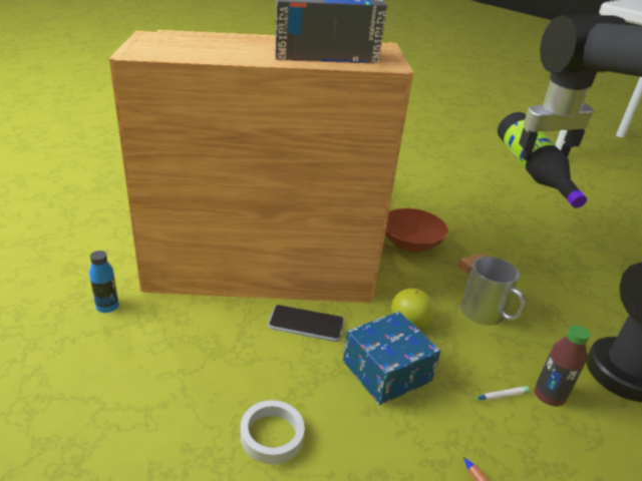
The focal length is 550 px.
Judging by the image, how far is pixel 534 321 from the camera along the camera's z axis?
44.60 inches

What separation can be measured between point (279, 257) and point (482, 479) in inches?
20.04

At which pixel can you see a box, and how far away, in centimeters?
(390, 357), 90.6 centimeters

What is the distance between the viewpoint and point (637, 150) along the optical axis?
190.2 cm

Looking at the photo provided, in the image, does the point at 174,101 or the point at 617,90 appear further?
the point at 617,90

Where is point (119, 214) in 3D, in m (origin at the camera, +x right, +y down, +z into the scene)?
(-0.502, -0.064, 1.329)

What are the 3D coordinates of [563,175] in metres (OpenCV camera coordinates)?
(0.485, -0.130, 1.137)

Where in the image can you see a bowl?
(415, 229)

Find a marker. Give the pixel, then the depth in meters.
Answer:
(504, 393), 0.954 meters

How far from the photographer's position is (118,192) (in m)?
1.42

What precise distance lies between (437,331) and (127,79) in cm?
72.6

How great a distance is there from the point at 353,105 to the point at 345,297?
0.41 m

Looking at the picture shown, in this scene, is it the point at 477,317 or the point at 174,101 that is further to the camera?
the point at 477,317

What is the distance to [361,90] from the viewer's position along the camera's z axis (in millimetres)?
880

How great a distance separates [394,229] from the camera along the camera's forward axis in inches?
53.23

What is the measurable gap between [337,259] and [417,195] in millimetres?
541

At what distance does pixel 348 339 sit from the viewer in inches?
37.53

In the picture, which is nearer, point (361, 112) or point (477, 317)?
point (361, 112)

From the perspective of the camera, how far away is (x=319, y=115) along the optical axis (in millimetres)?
901

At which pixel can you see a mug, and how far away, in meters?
(491, 295), 1.067 meters

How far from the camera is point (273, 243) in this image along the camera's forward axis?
104.0 cm
